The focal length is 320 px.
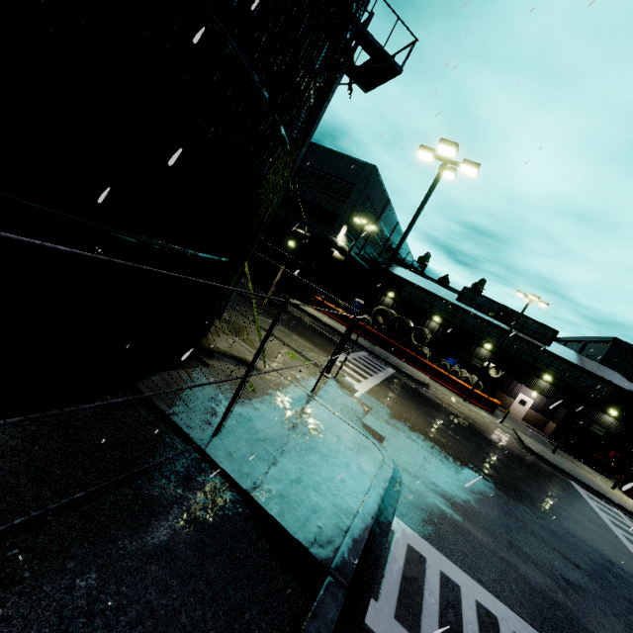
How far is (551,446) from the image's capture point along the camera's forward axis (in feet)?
91.9

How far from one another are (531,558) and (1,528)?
11.1 meters

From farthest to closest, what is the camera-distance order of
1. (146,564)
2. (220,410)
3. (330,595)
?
(220,410) > (330,595) > (146,564)

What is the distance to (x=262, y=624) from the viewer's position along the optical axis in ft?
12.9

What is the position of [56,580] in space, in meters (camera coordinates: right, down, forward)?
(-2.53, 2.57, 3.09)

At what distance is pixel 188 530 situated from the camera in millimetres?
4215

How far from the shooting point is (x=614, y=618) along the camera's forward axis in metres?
7.73

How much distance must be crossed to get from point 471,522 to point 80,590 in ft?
29.2

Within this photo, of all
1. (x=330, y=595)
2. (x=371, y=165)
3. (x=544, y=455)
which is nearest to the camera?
(x=330, y=595)

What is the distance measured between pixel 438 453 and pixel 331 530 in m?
8.36

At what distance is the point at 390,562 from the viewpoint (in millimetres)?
5699

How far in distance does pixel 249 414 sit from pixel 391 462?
4.24 meters

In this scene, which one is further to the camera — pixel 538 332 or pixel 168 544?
pixel 538 332

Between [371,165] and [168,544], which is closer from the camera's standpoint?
[168,544]

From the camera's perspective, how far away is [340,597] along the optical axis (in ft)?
13.9

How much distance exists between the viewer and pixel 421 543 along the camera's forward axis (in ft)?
21.8

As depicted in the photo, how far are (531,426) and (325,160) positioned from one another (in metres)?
35.2

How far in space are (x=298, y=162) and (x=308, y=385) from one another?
7939mm

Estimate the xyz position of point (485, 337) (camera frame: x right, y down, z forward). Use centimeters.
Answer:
(1852, 233, 3475)

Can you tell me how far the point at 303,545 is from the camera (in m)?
4.75

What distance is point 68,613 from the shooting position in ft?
9.57

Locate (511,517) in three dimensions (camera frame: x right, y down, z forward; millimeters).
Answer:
(6249, 6439, 10125)

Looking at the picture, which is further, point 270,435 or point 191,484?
point 270,435
